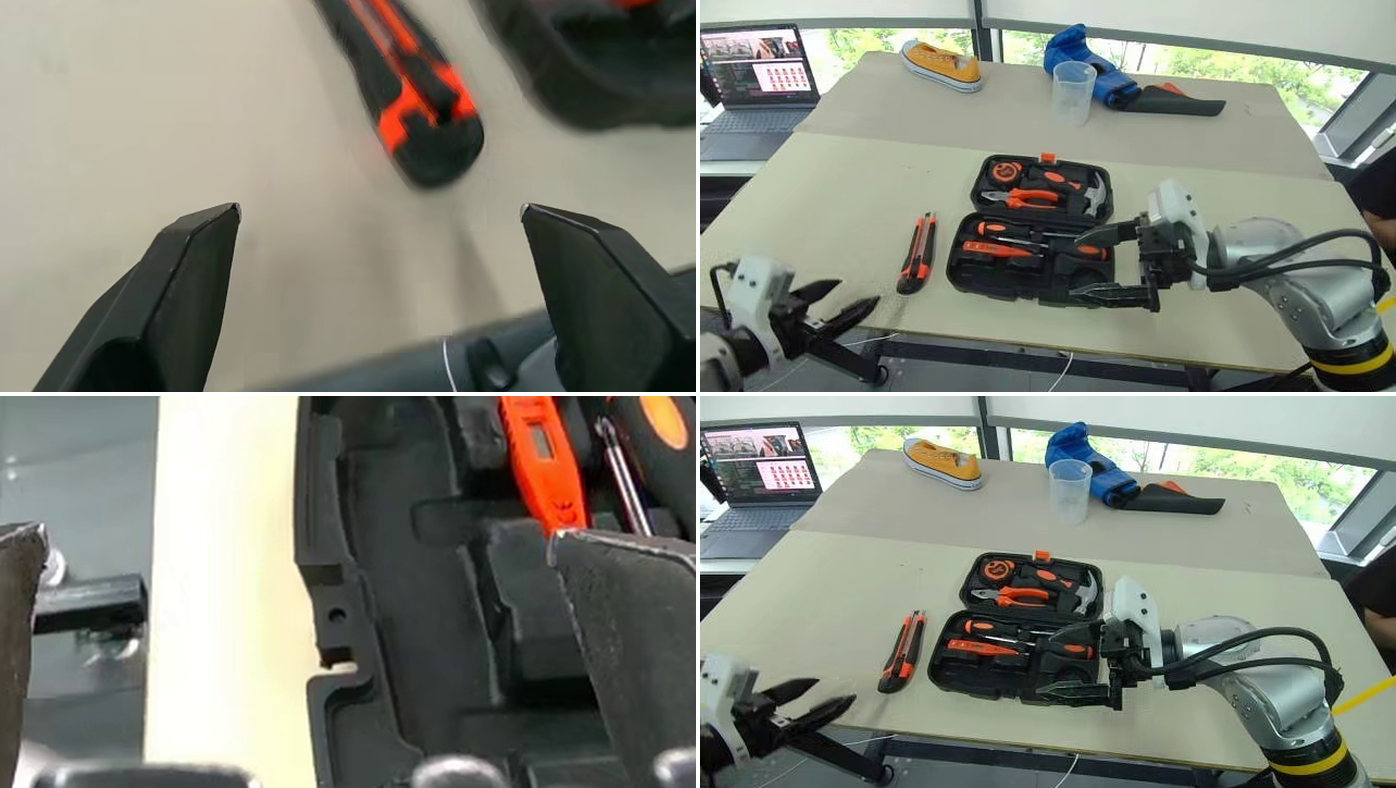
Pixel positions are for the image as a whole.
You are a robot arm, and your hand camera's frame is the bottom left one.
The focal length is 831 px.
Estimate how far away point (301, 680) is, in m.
0.24
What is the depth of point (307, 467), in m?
0.26
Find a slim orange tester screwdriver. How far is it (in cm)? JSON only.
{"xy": [532, 434], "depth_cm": 26.1}
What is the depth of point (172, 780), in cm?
5.2
